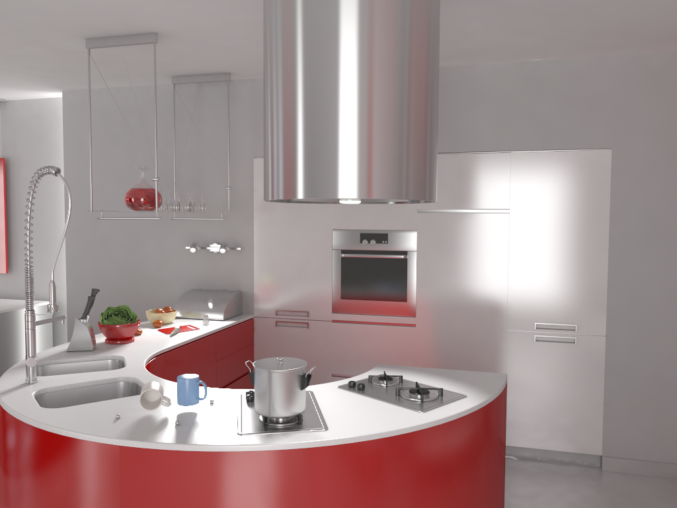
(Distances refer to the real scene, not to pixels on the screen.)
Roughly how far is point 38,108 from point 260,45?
263cm

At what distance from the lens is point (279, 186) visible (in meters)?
1.99

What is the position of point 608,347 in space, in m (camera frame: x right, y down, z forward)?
(1.70, 0.59, 3.70)

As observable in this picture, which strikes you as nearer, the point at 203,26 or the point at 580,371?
the point at 203,26

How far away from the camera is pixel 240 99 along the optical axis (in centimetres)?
427

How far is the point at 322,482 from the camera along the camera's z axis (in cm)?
188

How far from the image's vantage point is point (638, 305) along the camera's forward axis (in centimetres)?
364

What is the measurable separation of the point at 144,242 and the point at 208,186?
700 mm

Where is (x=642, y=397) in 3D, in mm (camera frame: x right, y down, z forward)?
(1897, 898, 3660)

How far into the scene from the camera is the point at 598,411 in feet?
12.3

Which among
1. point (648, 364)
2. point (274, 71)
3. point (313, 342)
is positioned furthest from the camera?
point (313, 342)

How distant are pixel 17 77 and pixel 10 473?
3148 mm

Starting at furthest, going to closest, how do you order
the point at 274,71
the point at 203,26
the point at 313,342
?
the point at 313,342, the point at 203,26, the point at 274,71

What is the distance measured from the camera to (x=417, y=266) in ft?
13.1

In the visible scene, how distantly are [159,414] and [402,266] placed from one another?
7.39 ft

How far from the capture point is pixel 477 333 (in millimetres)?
3909

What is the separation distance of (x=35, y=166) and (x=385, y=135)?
13.8 feet

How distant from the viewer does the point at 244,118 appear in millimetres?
4271

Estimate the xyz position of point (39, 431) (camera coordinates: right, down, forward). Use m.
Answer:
(-1.03, 0.61, 2.02)

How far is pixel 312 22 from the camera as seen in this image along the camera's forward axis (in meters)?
1.88

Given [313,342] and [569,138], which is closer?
[569,138]

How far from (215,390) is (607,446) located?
2661mm

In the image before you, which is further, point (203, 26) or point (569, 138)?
point (569, 138)
